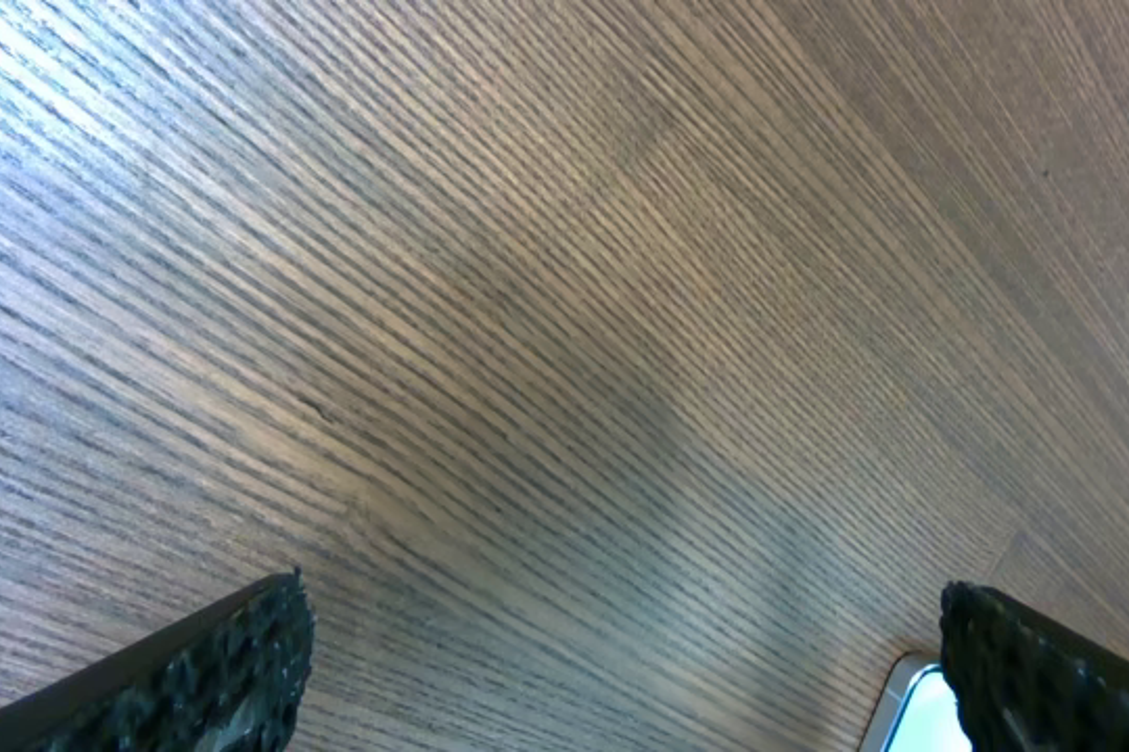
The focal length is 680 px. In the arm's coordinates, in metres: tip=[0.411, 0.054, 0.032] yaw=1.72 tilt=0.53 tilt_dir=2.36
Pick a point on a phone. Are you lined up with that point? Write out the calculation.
Phone: at (910, 709)
Going straight down, the gripper lands at: (537, 515)
Offset right in the picture ≈ 0.105 m
Offset up in the picture ≈ -0.070 m
Picture right, in the arm's axes = (cos(yaw), sin(yaw)) = (cos(1.72), sin(1.72)) = (-0.149, 0.989)
Picture up, in the arm's axes = (-sin(yaw), cos(yaw)) = (-0.989, -0.149)
Move = offset right × picture right + offset up × picture up = 0.105 × (-0.149, 0.989) + (-0.070) × (-0.989, -0.149) = (0.054, 0.114) m
Goal = tip + move = (0.411, 0.054) + (0.054, 0.114) = (0.465, 0.168) m
Length of the move = √(0.054² + 0.114²) = 0.126 m
Lined up (within 0.02 m)? 0.126 ≥ 0.02, so no
